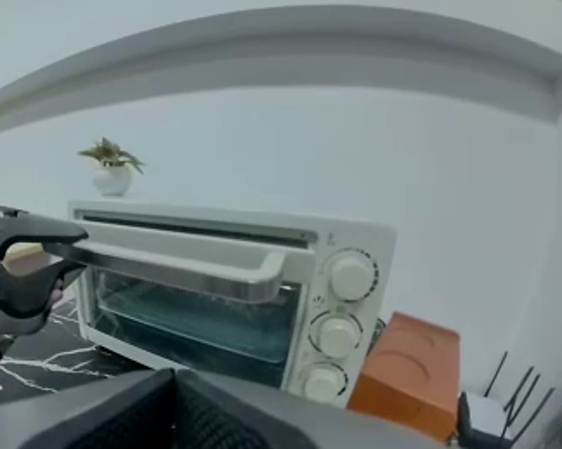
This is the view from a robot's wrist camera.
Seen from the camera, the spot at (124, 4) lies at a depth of 0.597 m.
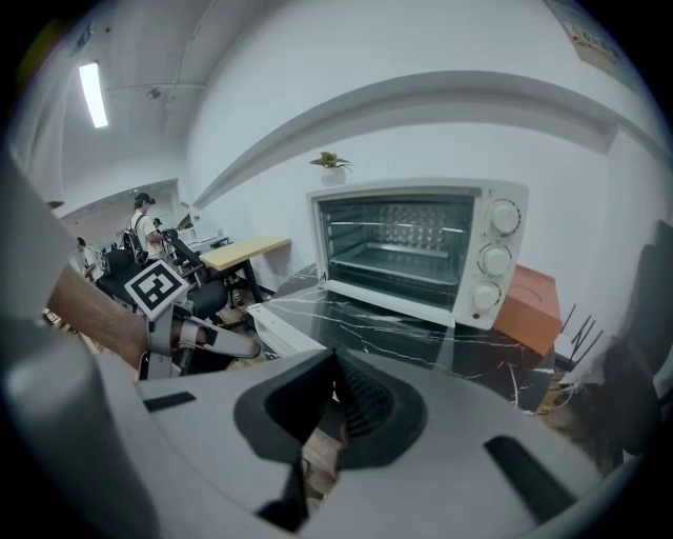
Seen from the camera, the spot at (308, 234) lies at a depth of 1.132 m.
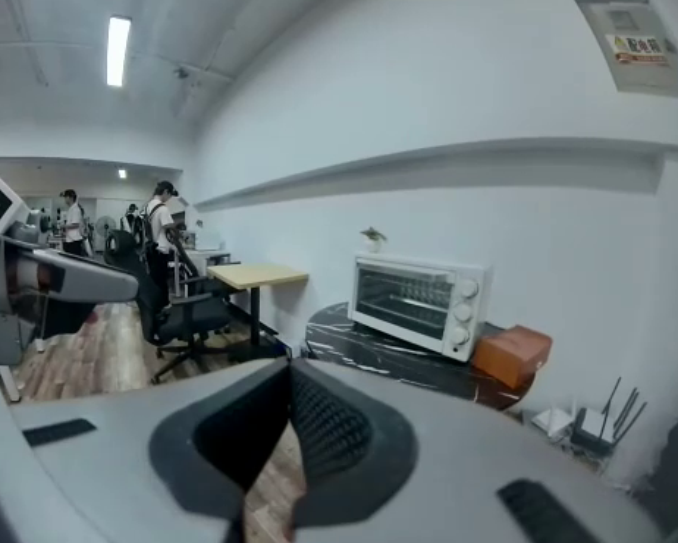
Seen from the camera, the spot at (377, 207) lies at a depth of 1.304 m.
